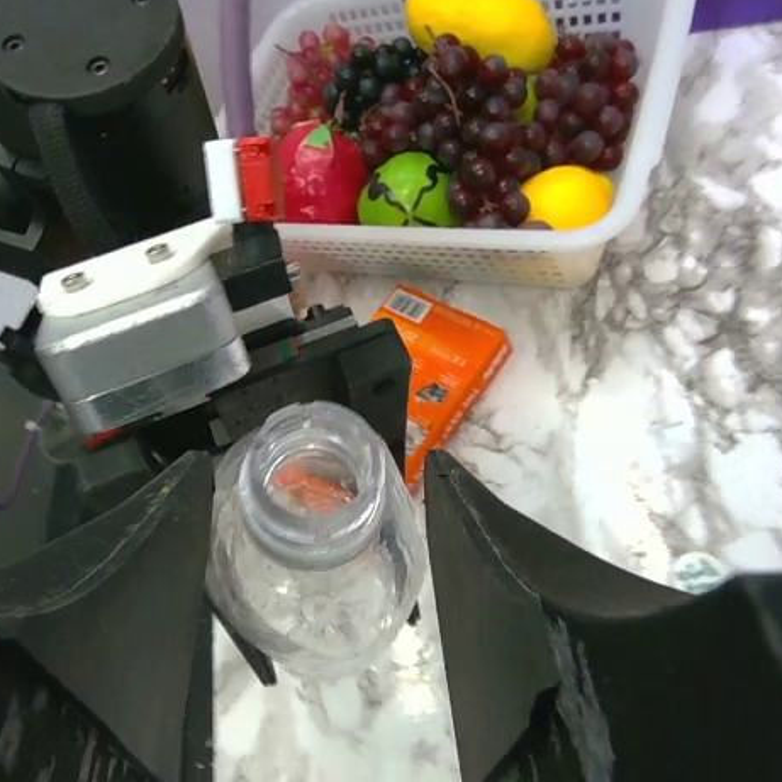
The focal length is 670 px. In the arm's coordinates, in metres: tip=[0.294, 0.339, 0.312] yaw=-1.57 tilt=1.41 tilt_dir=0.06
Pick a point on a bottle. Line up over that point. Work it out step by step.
Bottle: at (319, 528)
Where the gripper would land: (509, 651)
Error right in the picture ≈ -0.008 m
Error up in the picture ≈ -0.008 m, after correcting for the viewing angle (in raw pixels, the point is above the landing spot)
Picture right, in the arm's axes = (cos(yaw), sin(yaw)) = (cos(-1.57), sin(-1.57)) = (0.001, -1.000)
Picture up, in the arm's axes = (-sin(yaw), cos(yaw)) = (1.000, 0.001)
Move = error right × picture right + error up × picture up = -0.008 × (0.001, -1.000) + (-0.008) × (1.000, 0.001) = (-0.008, 0.008) m
Goal = tip + move = (0.294, 0.339) + (-0.008, 0.008) = (0.286, 0.347) m
Distance to move = √((-0.008)² + 0.008²) = 0.011 m
Lined up already (within 0.02 m)? 0.011 < 0.02, so yes
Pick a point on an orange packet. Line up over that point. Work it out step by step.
Orange packet: at (460, 350)
Where the gripper would land: (509, 651)
Error right in the picture ≈ -0.005 m
Error up in the picture ≈ 0.193 m
Picture right, in the arm's axes = (cos(yaw), sin(yaw)) = (cos(-1.57), sin(-1.57)) = (0.001, -1.000)
Picture up, in the arm's axes = (-sin(yaw), cos(yaw)) = (1.000, 0.001)
Move = error right × picture right + error up × picture up = -0.005 × (0.001, -1.000) + 0.193 × (1.000, 0.001) = (0.193, 0.005) m
Goal = tip + move = (0.294, 0.339) + (0.193, 0.005) = (0.487, 0.344) m
Distance to move = √(0.193² + 0.005²) = 0.193 m
Lined up already (within 0.02 m)? 0.193 ≥ 0.02, so no
